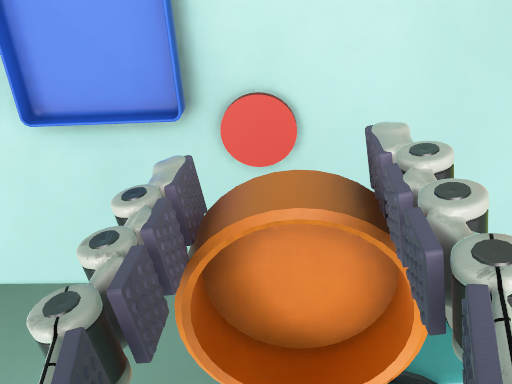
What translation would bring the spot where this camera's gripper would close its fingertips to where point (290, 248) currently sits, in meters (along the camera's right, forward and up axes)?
(0.004, 0.018, -0.019)

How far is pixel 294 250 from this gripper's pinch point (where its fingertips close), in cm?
2.7

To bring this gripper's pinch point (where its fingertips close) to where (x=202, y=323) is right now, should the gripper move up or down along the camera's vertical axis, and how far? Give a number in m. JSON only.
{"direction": "down", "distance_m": 0.045}

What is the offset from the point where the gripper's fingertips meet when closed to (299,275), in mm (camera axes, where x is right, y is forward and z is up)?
(8, 23, -29)

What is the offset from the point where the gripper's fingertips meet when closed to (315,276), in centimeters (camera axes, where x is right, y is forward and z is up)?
(1.4, 2.2, -2.9)

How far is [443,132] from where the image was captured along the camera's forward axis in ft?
1.553

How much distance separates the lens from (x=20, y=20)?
1.464 ft

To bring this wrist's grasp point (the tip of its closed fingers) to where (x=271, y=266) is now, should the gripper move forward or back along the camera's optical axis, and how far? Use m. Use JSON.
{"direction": "forward", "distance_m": 0.022}

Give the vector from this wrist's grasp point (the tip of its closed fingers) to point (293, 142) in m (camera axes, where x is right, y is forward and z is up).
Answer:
(0.030, 0.330, 0.050)

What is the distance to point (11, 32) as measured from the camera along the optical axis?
45.0 cm

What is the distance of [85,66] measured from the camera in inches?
18.21

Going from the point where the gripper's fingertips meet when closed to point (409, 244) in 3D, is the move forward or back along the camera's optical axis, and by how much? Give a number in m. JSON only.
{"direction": "back", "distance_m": 0.045}

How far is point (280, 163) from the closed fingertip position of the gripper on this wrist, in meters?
0.353

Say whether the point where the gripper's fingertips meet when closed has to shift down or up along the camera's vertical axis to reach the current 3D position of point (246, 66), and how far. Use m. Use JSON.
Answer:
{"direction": "up", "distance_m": 0.119}

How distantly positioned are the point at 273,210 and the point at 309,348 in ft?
0.256

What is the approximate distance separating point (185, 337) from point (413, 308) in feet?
0.238

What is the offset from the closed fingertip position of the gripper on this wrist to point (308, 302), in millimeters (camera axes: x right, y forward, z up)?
(12, 28, -40)

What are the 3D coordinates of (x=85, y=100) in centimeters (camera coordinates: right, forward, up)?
(-16.9, 47.9, 9.1)

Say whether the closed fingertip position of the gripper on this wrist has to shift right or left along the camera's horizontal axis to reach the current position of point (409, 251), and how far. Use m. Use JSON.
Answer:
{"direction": "right", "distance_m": 0.026}

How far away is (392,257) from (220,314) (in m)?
0.074
